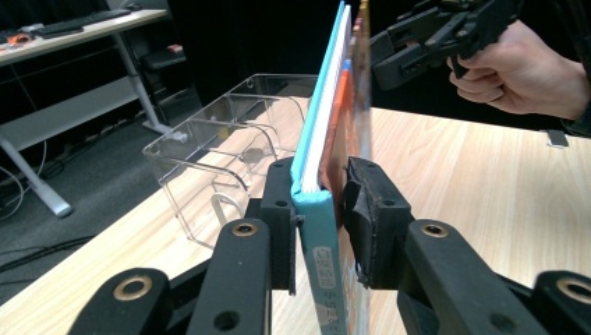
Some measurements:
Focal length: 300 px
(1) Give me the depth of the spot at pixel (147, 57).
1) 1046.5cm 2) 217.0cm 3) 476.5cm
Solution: 2
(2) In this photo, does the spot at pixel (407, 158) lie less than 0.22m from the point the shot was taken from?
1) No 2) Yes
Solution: 1
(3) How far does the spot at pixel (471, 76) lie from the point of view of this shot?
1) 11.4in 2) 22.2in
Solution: 1
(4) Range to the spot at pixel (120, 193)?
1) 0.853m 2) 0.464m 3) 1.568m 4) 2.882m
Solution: 3
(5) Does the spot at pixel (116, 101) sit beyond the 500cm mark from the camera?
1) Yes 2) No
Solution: 2
